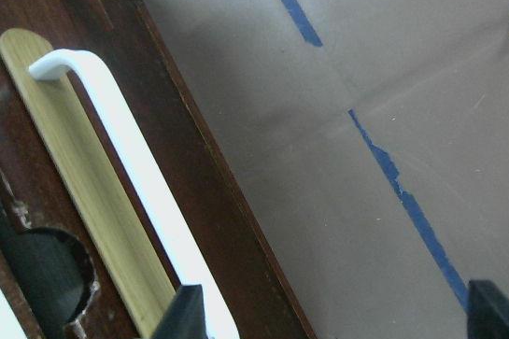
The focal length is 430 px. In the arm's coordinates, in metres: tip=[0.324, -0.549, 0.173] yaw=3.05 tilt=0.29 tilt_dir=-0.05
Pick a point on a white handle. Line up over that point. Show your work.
White handle: at (185, 257)
Going straight down, the gripper lands at: (382, 190)
Offset right in the image: about -0.068 m
Offset up in the image: about 0.004 m
Image right, in the arm's axes = (cos(yaw), sin(yaw)) = (cos(3.05), sin(3.05)) = (-0.996, 0.091)
Image up, in the arm's axes = (-sin(yaw), cos(yaw)) = (-0.091, -0.996)
Move = offset right * image right + offset up * image up = -0.068 * (-0.996, 0.091) + 0.004 * (-0.091, -0.996) = (0.067, -0.010) m
Target = tip + move = (0.324, -0.549) + (0.067, -0.010) = (0.391, -0.559) m
Distance to move = sqrt(0.067^2 + (-0.010)^2) = 0.068 m
Lined up before the move (within 0.02 m)? 0.068 >= 0.02, so no
